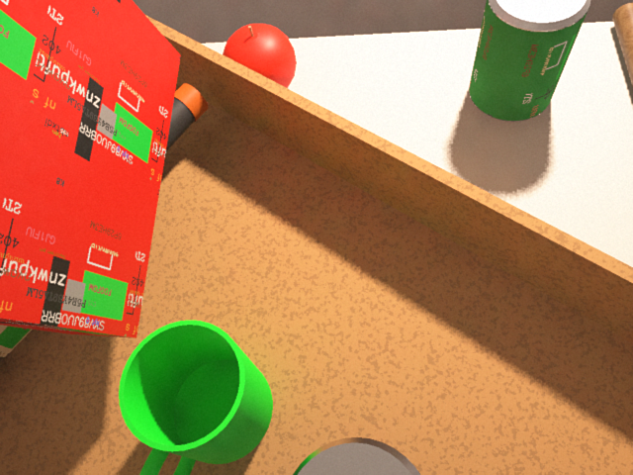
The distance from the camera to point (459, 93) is 50 centimeters.
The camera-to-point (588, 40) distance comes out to 52 centimeters.
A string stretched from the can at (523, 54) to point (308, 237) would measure 22 centimeters.
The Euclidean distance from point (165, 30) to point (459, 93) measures 27 centimeters.
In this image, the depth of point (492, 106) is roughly 47 centimeters.
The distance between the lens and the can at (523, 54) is 41 centimeters.
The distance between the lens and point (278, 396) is 39 centimeters.
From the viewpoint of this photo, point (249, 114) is 49 centimeters away.
